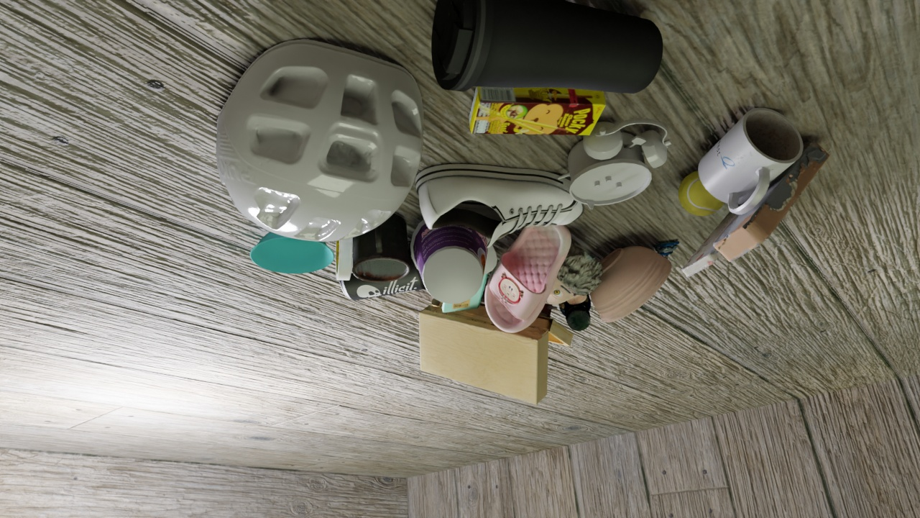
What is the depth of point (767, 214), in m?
0.875
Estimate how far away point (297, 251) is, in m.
0.965
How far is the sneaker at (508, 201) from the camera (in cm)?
90.8
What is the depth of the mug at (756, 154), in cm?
83.6
